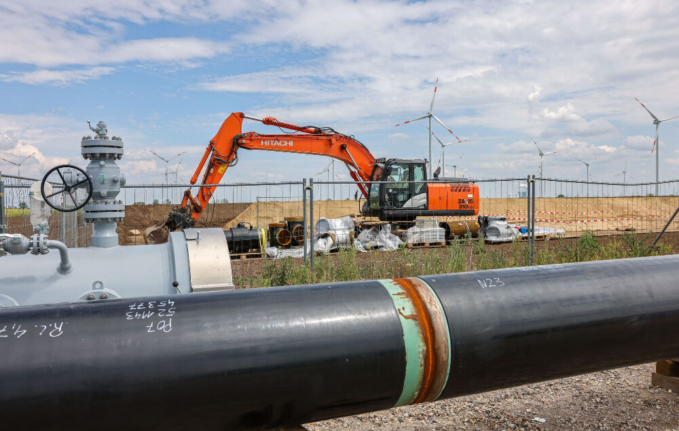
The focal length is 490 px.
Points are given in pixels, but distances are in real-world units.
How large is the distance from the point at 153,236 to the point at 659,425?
10.9m

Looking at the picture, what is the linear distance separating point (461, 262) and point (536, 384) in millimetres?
3225

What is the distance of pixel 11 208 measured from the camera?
5.58 metres

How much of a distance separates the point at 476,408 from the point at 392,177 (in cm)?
940

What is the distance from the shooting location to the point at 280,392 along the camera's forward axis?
6.41 feet

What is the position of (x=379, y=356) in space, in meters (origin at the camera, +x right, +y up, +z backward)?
(0.17, -0.60, -2.06)

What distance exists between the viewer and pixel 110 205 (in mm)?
4004

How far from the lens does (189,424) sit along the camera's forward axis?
75.0 inches

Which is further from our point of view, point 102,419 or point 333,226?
point 333,226

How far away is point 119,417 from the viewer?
5.90 ft

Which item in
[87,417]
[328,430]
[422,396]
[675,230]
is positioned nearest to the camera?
[87,417]

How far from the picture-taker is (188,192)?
11805 millimetres

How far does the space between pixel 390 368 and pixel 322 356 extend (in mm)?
317

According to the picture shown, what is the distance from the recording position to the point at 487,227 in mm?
13023

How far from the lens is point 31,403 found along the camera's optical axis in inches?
67.0

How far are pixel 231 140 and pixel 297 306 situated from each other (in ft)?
34.0

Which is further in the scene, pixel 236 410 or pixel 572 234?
pixel 572 234

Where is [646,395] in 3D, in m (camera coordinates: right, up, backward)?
(2.42, -1.42, -3.83)

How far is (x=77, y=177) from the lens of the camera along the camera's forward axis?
12.9 ft

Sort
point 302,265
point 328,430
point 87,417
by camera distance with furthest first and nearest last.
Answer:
point 302,265
point 328,430
point 87,417

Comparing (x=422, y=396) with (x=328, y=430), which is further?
(x=328, y=430)

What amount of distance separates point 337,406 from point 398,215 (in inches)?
430

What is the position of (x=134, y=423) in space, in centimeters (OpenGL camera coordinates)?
(-77, -78, -183)
